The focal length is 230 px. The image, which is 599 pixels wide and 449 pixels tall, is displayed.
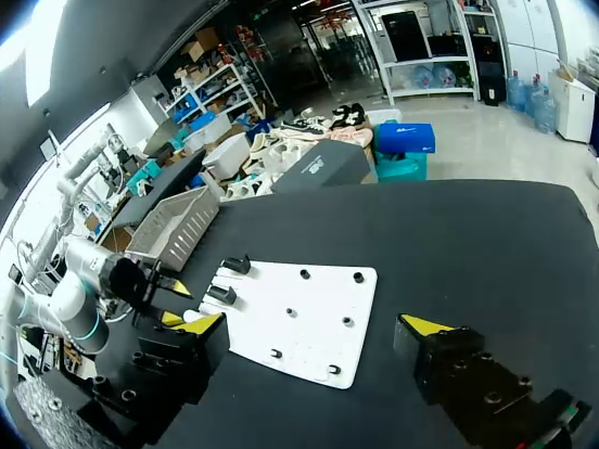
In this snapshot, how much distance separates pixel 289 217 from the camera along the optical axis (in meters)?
0.457

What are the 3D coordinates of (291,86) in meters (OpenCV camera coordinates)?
(-0.191, -2.681, 3.852)

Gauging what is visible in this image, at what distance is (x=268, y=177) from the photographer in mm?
1059

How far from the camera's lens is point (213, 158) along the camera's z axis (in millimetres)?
1688

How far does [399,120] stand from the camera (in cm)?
132.9

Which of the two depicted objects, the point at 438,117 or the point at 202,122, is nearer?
the point at 438,117

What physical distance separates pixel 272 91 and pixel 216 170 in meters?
2.502

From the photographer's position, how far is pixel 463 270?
0.749ft

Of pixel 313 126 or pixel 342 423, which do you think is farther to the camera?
pixel 313 126

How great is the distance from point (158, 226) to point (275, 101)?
3478 millimetres

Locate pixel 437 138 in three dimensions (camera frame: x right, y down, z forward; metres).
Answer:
(1.216, -0.787, 1.665)

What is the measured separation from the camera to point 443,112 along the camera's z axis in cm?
193.6

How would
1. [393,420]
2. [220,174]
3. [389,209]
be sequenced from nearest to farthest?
[393,420], [389,209], [220,174]

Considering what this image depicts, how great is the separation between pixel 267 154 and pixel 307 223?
2.296 ft

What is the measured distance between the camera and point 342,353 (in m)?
0.228

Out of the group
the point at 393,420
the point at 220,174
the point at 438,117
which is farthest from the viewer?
the point at 438,117

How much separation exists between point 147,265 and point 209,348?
727mm

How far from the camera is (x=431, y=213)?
31.1 centimetres

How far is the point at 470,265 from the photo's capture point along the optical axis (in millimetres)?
228

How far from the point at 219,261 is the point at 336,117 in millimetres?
1119

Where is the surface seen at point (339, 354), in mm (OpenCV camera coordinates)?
(44, 148, 228)
